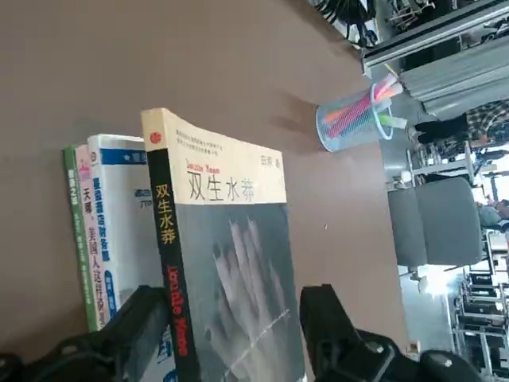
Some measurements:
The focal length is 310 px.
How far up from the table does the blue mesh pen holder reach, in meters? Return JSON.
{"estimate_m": 0.091}
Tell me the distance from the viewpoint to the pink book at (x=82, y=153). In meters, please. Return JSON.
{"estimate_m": 0.189}
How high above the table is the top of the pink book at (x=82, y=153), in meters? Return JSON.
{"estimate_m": 0.026}
